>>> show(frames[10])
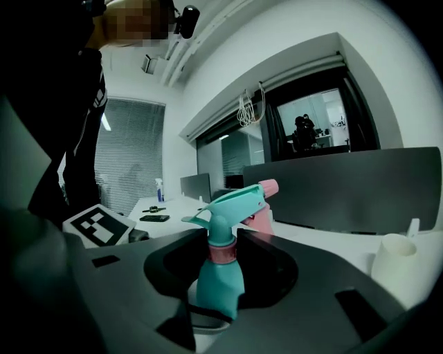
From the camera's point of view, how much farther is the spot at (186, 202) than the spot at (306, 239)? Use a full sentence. From the camera, the spot at (186, 202) is more distant than the spot at (306, 239) by 0.683 m.
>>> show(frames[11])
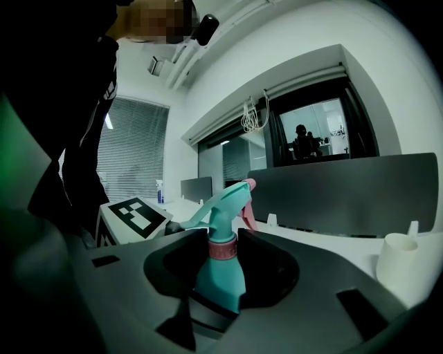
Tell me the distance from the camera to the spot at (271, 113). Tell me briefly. The depth of the spot at (271, 113) is 0.800 m.
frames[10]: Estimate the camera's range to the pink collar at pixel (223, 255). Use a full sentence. The depth at the pink collar at pixel (223, 255) is 0.084 m.
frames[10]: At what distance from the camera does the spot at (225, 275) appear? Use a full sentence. The spot at (225, 275) has a depth from the camera of 0.077 m.
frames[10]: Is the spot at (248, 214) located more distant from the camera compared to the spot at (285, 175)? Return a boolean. false
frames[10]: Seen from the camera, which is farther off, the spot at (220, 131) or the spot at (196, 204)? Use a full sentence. Of the spot at (220, 131) and the spot at (196, 204), the camera is farther from the spot at (220, 131).
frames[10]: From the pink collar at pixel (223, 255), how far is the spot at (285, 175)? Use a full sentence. The straight-line distance between the pink collar at pixel (223, 255) and the spot at (285, 175) is 0.357 m.
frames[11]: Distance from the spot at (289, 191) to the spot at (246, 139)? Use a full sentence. The distance from the spot at (246, 139) to the spot at (289, 191) is 0.926 m.
